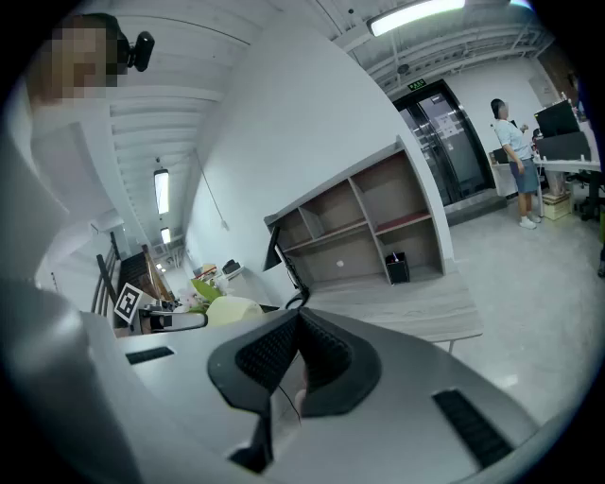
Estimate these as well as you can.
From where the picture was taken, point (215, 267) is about 238.2cm away.
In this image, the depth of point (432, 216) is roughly 43.3cm.
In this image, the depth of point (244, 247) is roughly 163.0cm.
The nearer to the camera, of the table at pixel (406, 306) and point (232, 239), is the table at pixel (406, 306).
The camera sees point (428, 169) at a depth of 47.5cm.
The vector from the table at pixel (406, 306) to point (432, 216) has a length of 36.6cm.
